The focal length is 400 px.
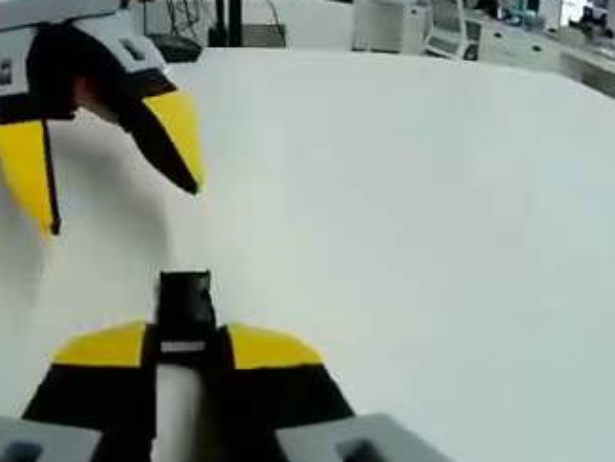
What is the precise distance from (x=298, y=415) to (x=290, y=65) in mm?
500

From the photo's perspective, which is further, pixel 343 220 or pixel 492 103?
pixel 492 103

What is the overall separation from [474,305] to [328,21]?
6.874 ft

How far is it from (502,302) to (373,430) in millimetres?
125

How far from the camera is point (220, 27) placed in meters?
1.556

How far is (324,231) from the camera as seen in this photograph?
19.7 cm

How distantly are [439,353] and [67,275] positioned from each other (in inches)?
6.00

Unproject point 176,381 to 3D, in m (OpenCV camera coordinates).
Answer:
(-0.039, 0.051, 0.120)

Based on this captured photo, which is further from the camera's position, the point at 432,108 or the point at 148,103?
the point at 432,108

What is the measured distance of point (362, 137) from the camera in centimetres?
30.6

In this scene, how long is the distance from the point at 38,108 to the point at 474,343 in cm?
20.4

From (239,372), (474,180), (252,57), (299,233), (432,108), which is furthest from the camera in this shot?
(252,57)

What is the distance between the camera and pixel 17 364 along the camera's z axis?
10.5cm

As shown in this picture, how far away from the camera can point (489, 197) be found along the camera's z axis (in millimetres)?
246

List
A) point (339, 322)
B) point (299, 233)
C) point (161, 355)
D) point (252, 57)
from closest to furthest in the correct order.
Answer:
point (161, 355) < point (339, 322) < point (299, 233) < point (252, 57)

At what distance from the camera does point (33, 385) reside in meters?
0.102

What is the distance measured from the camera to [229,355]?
9.6 cm

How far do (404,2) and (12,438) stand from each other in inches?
182.48

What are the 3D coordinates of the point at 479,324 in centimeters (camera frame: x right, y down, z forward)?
(7.5, 4.1, 15.5)

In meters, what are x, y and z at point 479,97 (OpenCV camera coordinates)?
(0.244, -0.162, 0.486)

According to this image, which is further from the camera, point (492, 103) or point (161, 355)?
point (492, 103)

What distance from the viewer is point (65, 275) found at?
0.144 metres

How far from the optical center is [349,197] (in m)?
0.227
